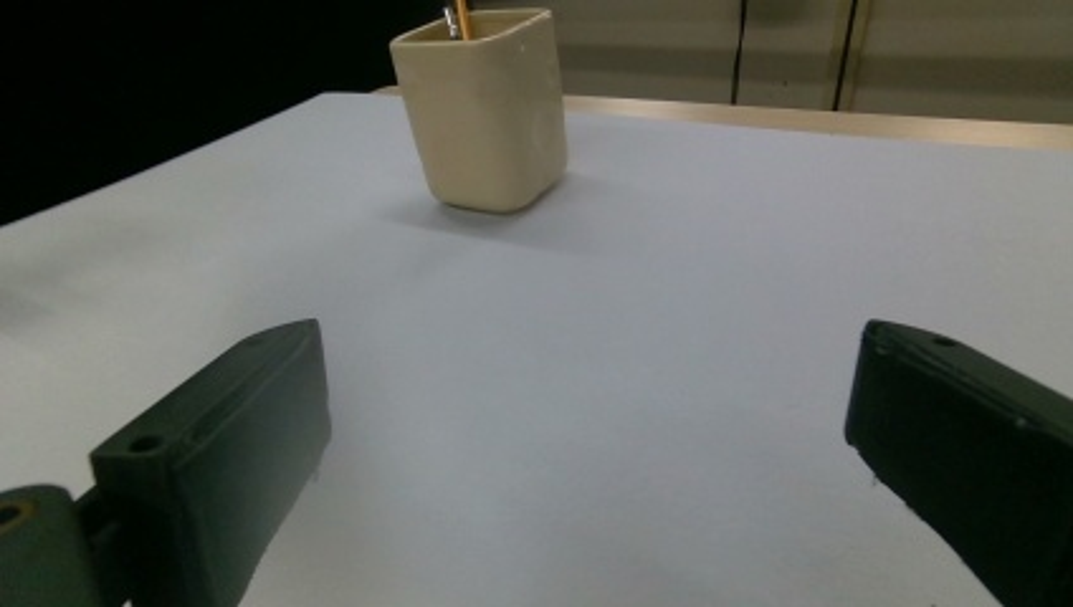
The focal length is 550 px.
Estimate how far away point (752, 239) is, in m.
0.301
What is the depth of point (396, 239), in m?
0.361
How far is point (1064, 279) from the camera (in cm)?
24.1
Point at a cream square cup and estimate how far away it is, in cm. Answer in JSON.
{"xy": [482, 87], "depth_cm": 30.7}
